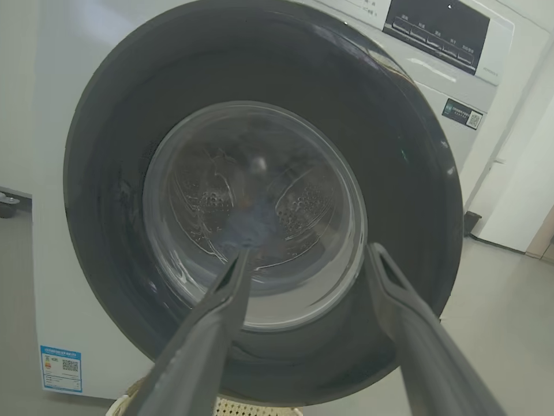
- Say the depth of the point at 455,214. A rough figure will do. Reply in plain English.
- 251mm or so.
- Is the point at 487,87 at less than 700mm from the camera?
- Yep.
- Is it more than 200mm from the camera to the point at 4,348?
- Yep.
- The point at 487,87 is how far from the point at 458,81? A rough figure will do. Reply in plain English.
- About 52mm.
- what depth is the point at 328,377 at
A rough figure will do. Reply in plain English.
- Maybe 316mm.
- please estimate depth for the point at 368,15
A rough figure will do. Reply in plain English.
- The point at 368,15 sits about 387mm away.
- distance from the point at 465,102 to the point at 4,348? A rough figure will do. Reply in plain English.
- They're about 829mm apart.
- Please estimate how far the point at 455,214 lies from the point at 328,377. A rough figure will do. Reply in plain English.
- approx 231mm
